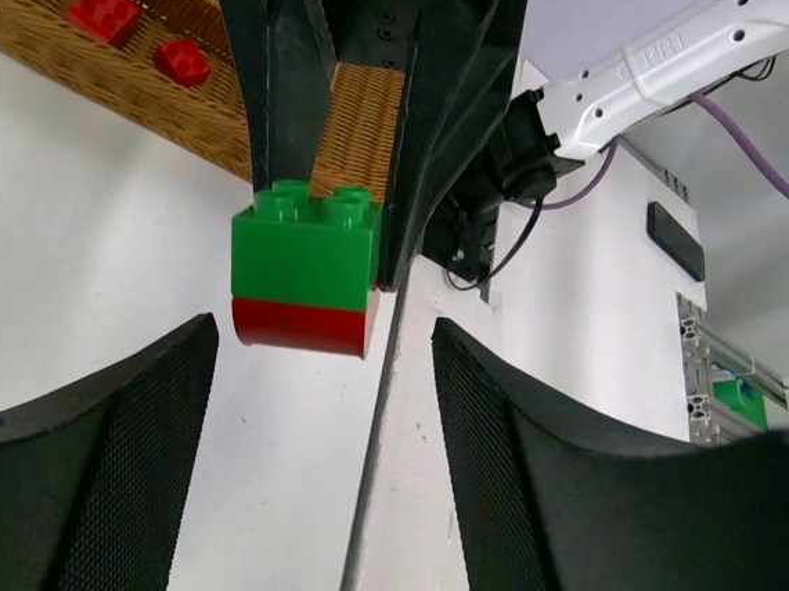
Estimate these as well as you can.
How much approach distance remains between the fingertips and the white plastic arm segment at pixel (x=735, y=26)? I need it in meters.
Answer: 0.267 meters
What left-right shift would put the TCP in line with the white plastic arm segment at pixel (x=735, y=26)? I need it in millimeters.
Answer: 260 millimeters right
